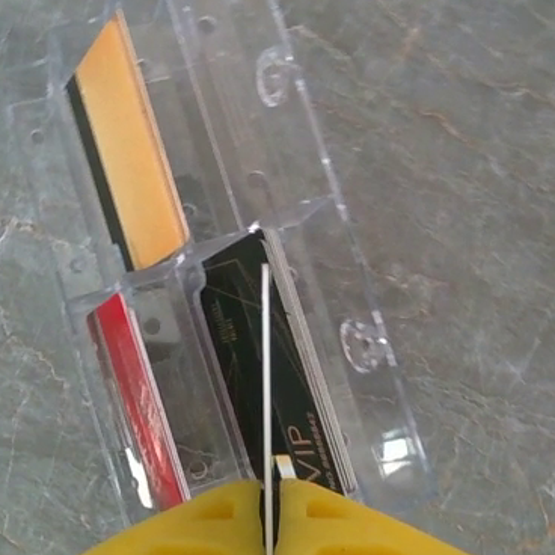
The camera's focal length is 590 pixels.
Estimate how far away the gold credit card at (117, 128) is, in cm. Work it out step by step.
Real size ≈ 8.5 cm
Endpoints: (92, 44), (158, 261)
Size in pixels = √((158 − 92)² + (261 − 44)²) = 227 px
Distance from the camera = focal length × real size ÷ size in pixels = 590 × 8.5 ÷ 227 = 22.1 cm
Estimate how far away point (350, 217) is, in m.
0.293
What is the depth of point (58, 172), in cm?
26.8
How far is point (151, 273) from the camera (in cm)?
22.9
